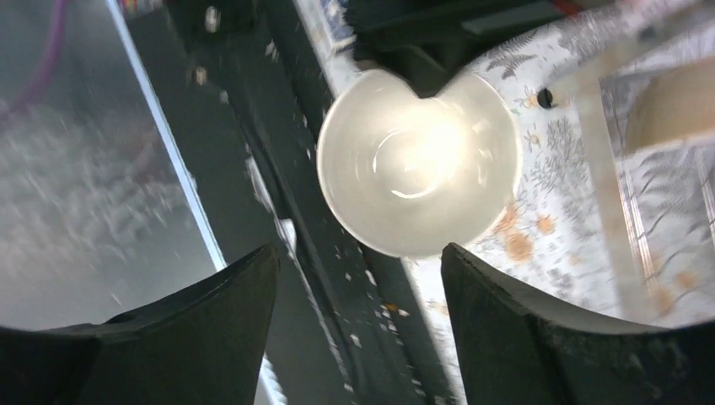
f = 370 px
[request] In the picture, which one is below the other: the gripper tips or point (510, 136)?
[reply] the gripper tips
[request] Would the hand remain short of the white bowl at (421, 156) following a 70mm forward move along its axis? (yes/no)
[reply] yes
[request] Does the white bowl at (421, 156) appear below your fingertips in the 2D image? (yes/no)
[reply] no
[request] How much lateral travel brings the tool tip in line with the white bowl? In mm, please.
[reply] right 43mm
